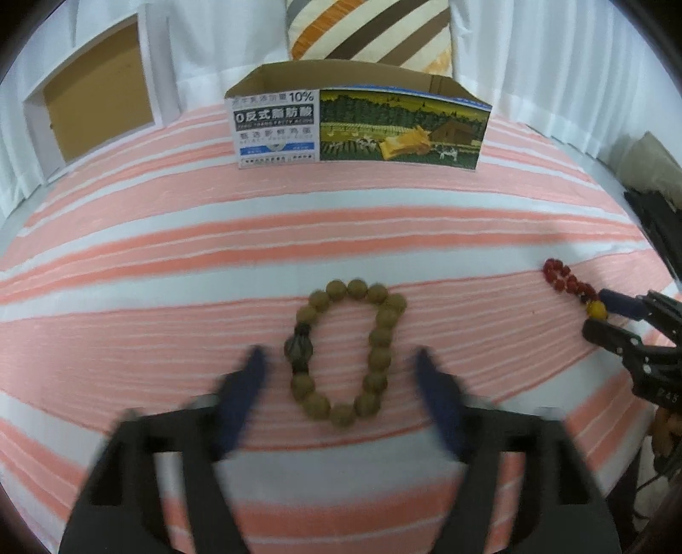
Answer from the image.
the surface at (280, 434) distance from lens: 9.9 cm.
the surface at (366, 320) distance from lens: 13.8 cm.
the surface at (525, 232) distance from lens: 19.9 cm.
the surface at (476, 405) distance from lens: 7.3 cm.
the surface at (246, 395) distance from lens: 8.5 cm.
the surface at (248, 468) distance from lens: 8.7 cm.
